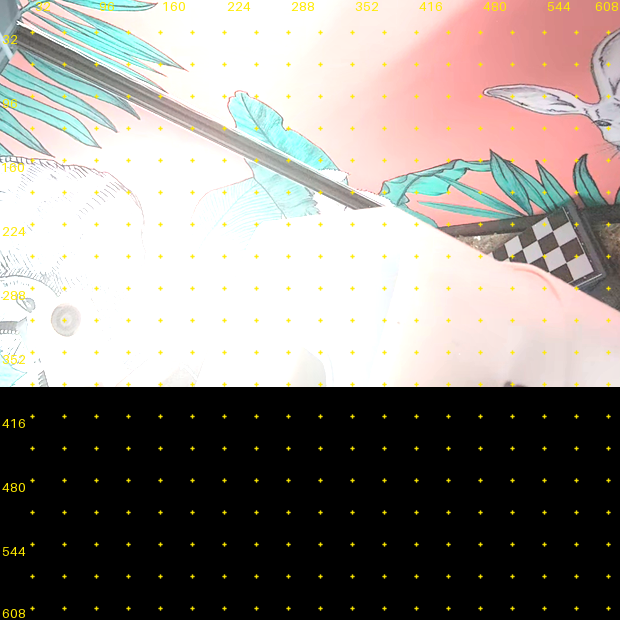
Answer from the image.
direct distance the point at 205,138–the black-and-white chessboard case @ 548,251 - 0.647 m.
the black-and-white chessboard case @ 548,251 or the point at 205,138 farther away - The point at 205,138.
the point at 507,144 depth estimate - 0.560 m.
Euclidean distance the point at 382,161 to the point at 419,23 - 0.331 m.
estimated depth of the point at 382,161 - 0.733 m.
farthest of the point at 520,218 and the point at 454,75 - The point at 520,218.
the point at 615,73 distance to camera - 0.396 m.
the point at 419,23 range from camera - 0.424 m.
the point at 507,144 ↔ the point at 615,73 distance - 0.173 m.
